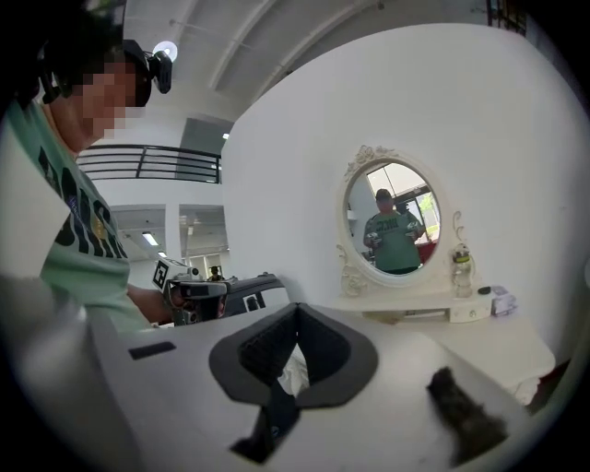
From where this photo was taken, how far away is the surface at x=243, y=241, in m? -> It's about 1.674 metres away.
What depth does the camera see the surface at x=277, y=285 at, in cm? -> It's about 90.0 centimetres away.
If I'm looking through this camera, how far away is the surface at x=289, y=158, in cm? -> Its depth is about 103.1 centimetres.
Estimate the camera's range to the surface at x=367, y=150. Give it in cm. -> Depth: 60.0 centimetres.
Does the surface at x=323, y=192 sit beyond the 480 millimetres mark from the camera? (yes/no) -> Yes
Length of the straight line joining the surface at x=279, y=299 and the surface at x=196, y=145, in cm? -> Somewhere around 414.1 centimetres.
